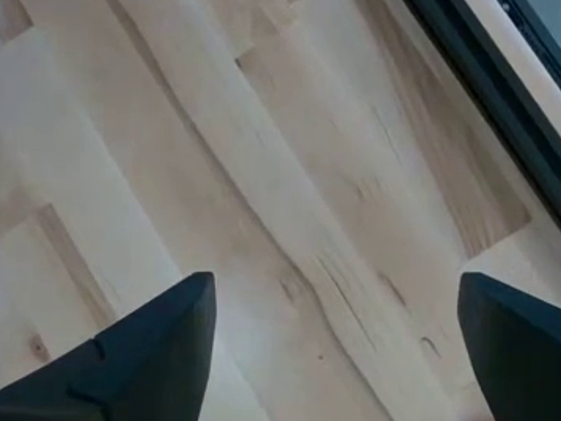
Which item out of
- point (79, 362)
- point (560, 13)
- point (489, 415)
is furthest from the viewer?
point (560, 13)

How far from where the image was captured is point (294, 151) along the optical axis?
0.930 feet

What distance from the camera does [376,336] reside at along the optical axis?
273mm

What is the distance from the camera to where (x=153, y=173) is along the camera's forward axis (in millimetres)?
291

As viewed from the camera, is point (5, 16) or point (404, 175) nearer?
point (404, 175)

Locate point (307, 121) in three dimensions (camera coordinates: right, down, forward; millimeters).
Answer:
(15, -49, 284)

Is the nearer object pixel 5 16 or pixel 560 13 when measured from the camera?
pixel 5 16

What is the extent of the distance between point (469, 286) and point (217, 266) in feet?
0.647

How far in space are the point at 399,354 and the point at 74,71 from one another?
243 millimetres

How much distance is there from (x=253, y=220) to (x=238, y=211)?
0.010 meters

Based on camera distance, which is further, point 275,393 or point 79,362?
point 275,393

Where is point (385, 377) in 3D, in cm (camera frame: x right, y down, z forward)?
(5.6, 8.9, 27.1)

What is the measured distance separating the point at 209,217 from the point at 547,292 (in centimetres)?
18.6

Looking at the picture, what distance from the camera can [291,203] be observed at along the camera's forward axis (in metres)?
0.282

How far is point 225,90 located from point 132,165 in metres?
0.068

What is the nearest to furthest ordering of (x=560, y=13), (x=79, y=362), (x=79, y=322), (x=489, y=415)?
(x=79, y=362)
(x=489, y=415)
(x=79, y=322)
(x=560, y=13)

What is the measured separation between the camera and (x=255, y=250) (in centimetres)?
28.3

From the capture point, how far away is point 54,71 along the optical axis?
0.301m

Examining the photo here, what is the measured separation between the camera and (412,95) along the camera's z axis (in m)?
0.278

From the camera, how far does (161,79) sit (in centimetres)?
29.4

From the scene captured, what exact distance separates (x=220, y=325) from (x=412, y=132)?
0.149 m

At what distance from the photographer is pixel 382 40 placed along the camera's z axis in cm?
28.2

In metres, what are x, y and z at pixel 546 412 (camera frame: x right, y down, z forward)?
(0.040, 0.031, 0.076)
